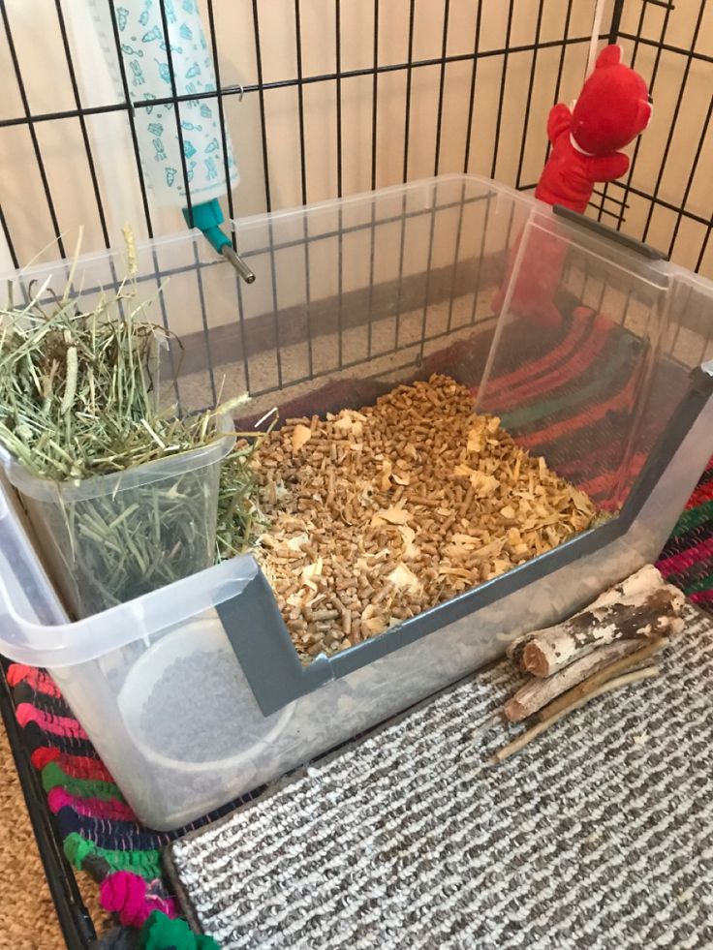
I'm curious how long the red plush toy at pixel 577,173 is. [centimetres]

24.6

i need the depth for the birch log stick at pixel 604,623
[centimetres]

96.1

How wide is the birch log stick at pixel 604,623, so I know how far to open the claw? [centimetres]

3.5

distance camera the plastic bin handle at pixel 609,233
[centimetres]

102.1

